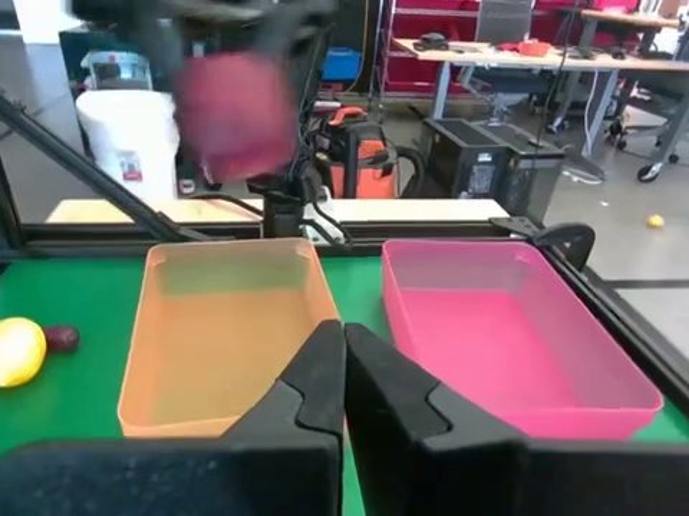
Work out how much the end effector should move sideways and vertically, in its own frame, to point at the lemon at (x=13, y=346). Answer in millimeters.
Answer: 269 mm to the left / 161 mm down
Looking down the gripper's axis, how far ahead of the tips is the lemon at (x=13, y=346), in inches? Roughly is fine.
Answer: 10 in
